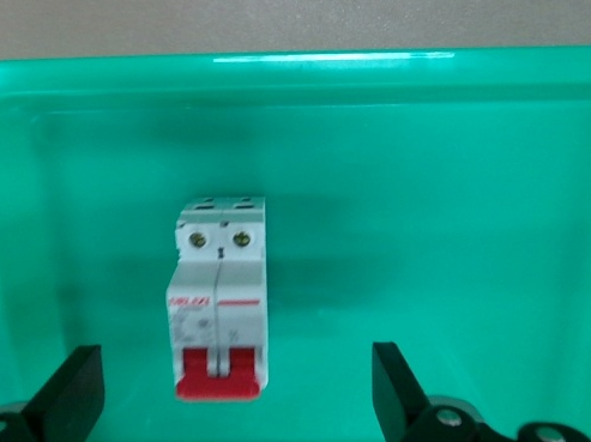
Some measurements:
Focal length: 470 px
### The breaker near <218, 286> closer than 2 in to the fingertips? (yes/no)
Yes

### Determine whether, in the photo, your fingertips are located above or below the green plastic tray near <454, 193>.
Below

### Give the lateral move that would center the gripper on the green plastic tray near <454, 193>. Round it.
Right: 10 cm

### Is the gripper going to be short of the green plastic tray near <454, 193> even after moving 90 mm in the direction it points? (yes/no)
No

